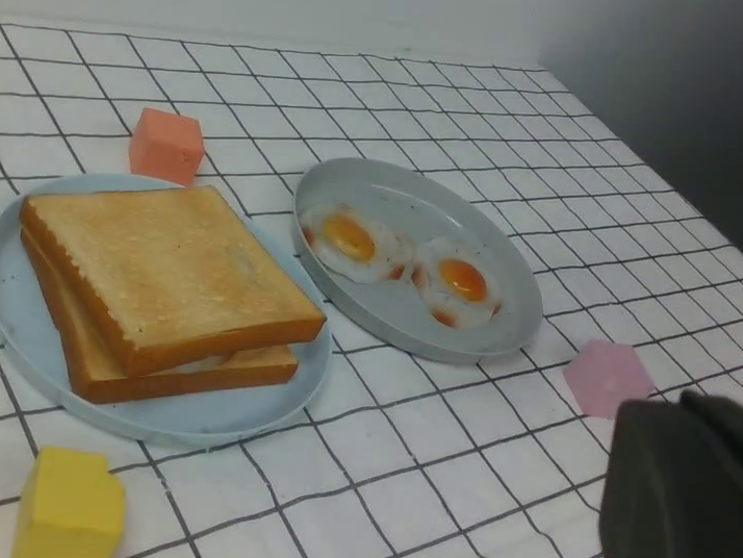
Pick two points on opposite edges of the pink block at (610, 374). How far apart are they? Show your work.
Real size ≈ 4.7 cm
Edges: (575, 396), (638, 357)
Apparent size = √((638 − 575)² + (396 − 357)²) = 74 px
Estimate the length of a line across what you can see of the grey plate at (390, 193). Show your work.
Real size ≈ 18.4 cm
Edges: (297, 186), (530, 341)
Apparent size = √((530 − 297)² + (341 − 186)²) = 280 px
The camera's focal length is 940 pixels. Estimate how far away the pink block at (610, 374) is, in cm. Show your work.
Depth = focal length × real size / apparent size = 940 × 4.7 / 74 = 59.7 cm
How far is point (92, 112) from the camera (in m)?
0.614
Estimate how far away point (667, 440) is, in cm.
10.3
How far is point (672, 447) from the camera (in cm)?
10.2
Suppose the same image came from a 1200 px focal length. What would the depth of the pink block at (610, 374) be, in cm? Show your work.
Depth = focal length × real size / apparent size = 1200 × 4.7 / 74 = 76.2 cm
